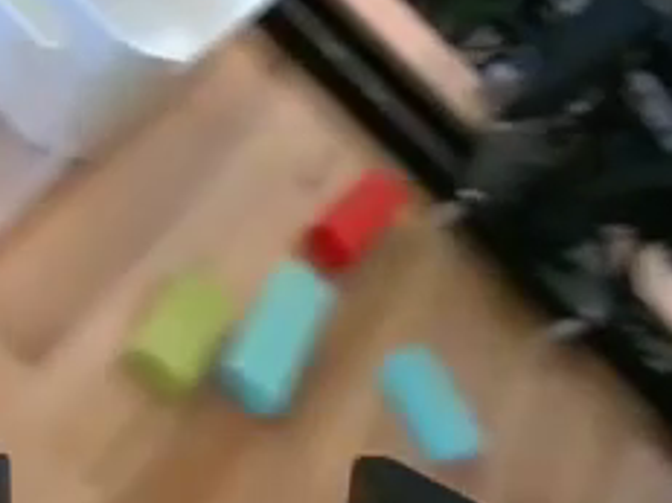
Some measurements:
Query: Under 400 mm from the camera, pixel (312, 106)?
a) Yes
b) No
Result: b) No
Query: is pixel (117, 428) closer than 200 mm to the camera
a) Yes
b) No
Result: b) No
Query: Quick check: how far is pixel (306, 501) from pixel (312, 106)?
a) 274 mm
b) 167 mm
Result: a) 274 mm
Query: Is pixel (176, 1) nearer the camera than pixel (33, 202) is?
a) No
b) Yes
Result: a) No
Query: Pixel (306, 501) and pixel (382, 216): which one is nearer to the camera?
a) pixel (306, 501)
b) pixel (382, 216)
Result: a) pixel (306, 501)
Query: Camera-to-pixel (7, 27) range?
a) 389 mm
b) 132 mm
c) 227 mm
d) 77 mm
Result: a) 389 mm
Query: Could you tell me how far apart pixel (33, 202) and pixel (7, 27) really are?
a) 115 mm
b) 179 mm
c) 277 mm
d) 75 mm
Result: d) 75 mm
